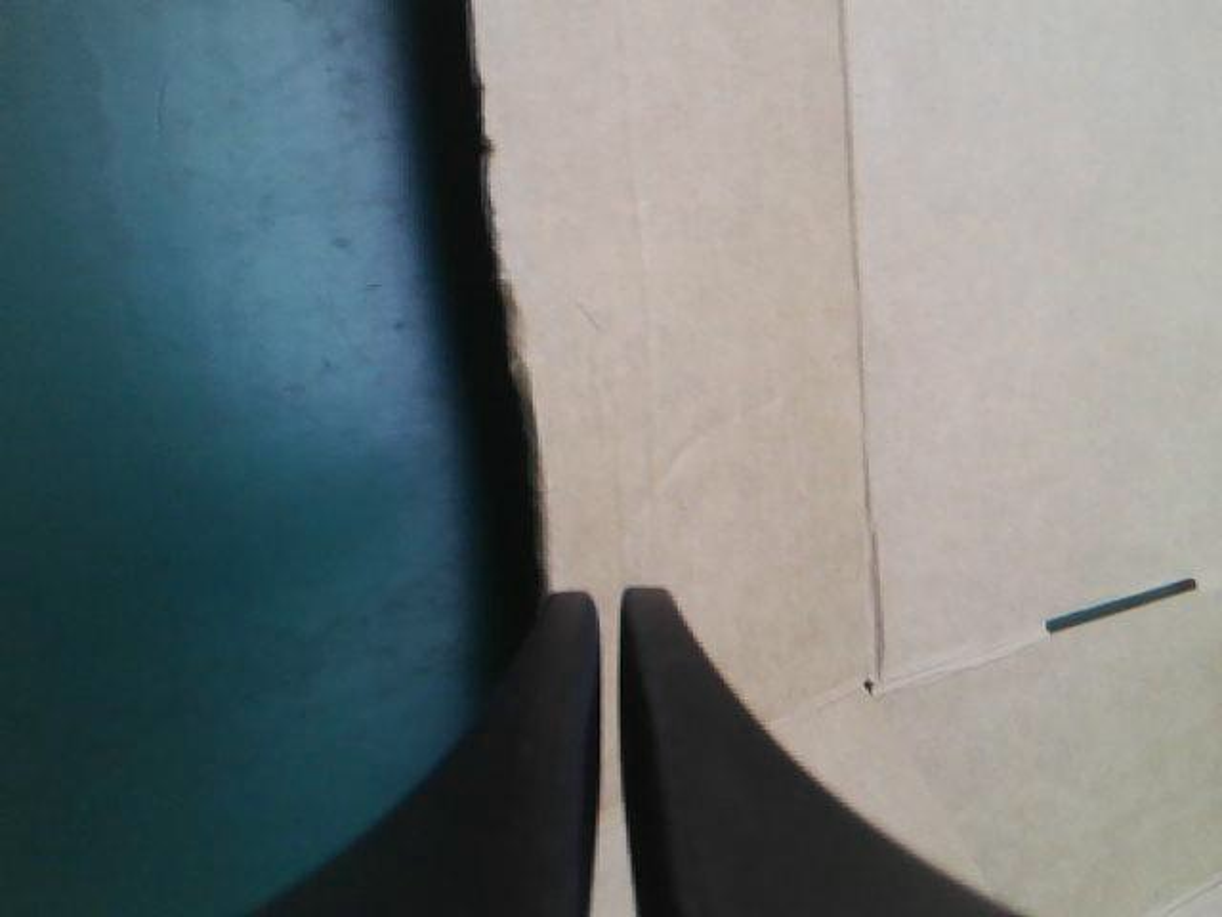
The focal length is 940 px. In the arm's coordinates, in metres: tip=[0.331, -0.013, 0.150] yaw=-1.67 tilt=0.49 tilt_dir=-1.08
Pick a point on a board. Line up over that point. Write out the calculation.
Board: pixel (726, 289)
Going straight down, the gripper lands at: (446, 532)
Offset right in the picture ≈ 0.068 m
Offset up in the picture ≈ 0.049 m
Picture right, in the arm's axes = (cos(yaw), sin(yaw)) = (cos(-1.67), sin(-1.67)) = (-0.099, -0.995)
Picture up, in the arm's axes = (-sin(yaw), cos(yaw)) = (0.995, -0.099)
Move = offset right × picture right + offset up × picture up = 0.068 × (-0.099, -0.995) + 0.049 × (0.995, -0.099) = (0.042, -0.073) m
Goal = tip + move = (0.331, -0.013) + (0.042, -0.073) = (0.373, -0.086) m
Length of the move = √(0.042² + (-0.073)²) = 0.084 m
Lined up before moving (within 0.02 m)? 0.084 ≥ 0.02, so no
